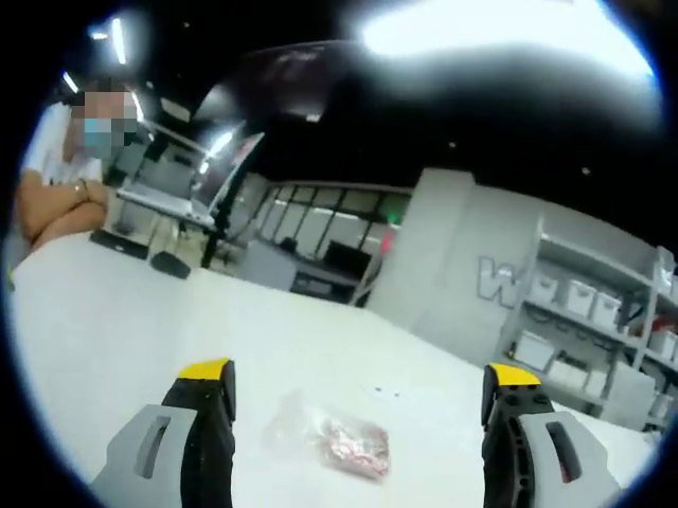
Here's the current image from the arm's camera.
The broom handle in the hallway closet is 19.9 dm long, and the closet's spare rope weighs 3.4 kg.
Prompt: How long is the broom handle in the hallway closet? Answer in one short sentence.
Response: The broom handle is 19.9 dm long.

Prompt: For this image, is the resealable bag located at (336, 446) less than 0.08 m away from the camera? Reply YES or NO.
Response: NO

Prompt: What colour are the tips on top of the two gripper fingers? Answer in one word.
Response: Yellow

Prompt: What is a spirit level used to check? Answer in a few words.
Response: Whether a surface is level or plumb

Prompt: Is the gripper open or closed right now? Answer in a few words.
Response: It is open.

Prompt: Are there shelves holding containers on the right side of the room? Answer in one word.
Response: Yes

